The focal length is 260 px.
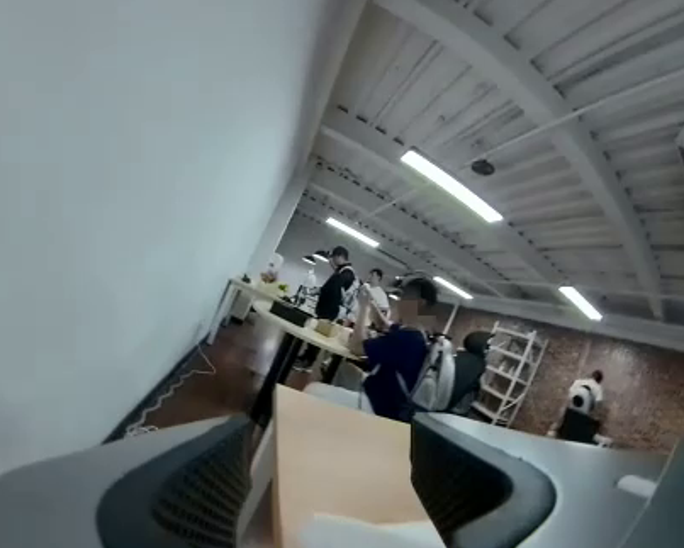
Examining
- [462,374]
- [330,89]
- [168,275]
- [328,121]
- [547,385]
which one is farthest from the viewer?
[547,385]

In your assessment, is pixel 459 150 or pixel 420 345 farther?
pixel 459 150

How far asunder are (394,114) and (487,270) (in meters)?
3.97

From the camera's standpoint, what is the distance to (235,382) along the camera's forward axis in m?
1.95

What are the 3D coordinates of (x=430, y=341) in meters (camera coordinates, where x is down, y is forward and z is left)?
(0.397, 1.444, -0.526)

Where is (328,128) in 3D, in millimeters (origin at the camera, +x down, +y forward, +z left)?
(-1641, 2697, 142)

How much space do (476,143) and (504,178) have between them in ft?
1.94

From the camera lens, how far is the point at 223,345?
2.58 metres

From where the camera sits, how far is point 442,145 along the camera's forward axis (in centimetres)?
258.4

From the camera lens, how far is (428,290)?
148.6 cm

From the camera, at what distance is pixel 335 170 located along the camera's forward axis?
423.4cm

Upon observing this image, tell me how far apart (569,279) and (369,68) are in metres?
4.50

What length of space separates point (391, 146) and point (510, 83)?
1691 millimetres

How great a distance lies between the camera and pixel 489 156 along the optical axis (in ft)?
7.86

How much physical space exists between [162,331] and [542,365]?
5727 millimetres

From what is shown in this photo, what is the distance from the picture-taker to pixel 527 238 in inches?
134.66

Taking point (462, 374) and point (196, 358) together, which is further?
point (196, 358)

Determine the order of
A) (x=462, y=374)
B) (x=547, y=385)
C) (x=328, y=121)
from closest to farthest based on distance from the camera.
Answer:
(x=462, y=374) → (x=328, y=121) → (x=547, y=385)

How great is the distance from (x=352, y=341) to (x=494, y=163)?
2432 millimetres

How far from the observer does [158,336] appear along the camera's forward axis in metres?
1.06

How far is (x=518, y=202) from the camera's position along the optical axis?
2.81m

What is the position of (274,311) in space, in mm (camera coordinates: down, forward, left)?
(234, 1573, 430)
